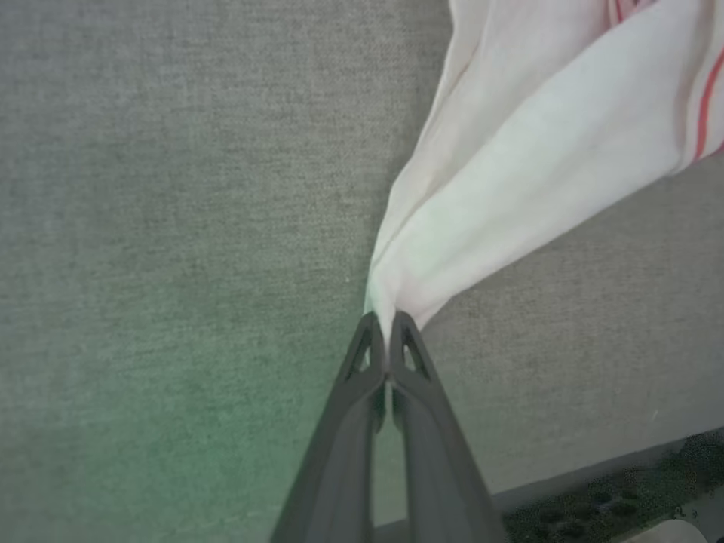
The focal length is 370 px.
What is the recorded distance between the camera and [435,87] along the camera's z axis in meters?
0.118

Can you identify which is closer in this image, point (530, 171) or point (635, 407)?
point (530, 171)

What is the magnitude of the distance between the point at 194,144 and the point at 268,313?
0.056 metres

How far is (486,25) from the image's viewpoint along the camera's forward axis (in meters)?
0.115

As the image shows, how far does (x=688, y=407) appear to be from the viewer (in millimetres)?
152

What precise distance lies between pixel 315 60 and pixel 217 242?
6.5 cm

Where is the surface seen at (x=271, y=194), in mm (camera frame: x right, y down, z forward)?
(-27, -23, 116)

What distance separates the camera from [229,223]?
4.53 inches

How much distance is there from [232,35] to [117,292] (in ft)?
0.284

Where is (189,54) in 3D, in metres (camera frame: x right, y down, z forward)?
(-0.053, -0.068, 0.117)

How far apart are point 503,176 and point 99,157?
122mm

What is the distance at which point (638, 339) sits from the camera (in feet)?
0.466

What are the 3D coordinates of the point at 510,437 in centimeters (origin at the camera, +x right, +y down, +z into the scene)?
(5.8, 6.5, 14.2)

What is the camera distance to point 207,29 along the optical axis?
0.385 feet

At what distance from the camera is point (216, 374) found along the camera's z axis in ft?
0.379

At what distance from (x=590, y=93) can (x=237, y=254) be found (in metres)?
0.121

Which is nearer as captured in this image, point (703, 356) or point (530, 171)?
point (530, 171)

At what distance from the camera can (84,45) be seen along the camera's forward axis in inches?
4.59

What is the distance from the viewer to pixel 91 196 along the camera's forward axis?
114mm

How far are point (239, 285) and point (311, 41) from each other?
0.081 meters
